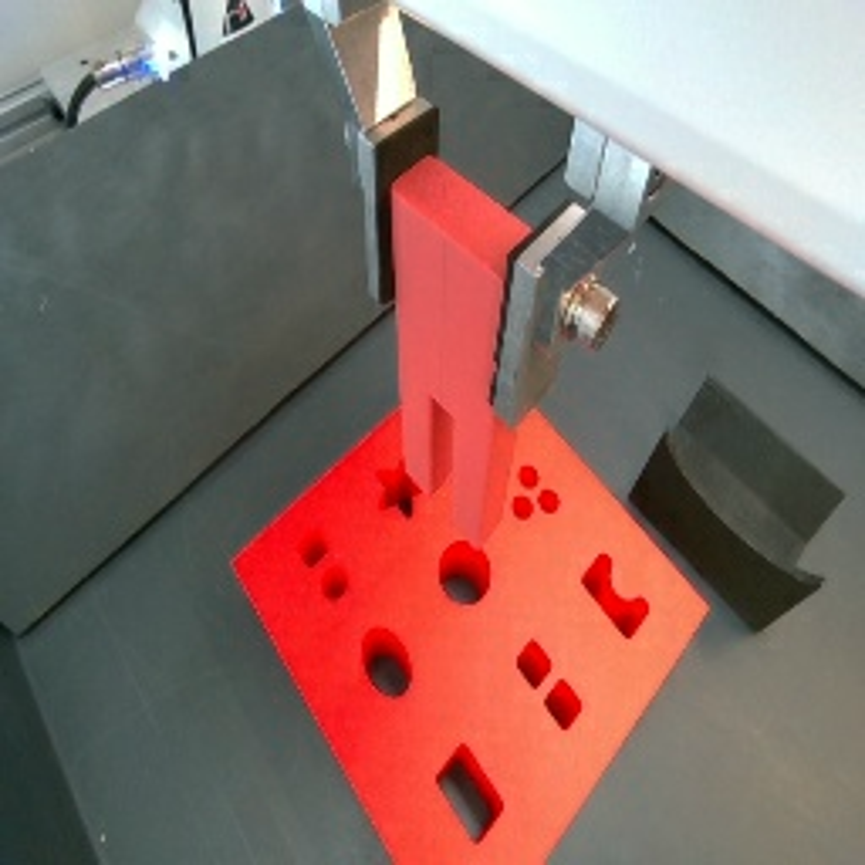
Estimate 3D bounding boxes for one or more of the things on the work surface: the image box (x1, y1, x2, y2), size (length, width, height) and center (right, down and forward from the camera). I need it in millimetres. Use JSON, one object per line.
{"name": "black curved block", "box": [632, 378, 845, 628], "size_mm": [118, 116, 63], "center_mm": [241, 32, 414]}

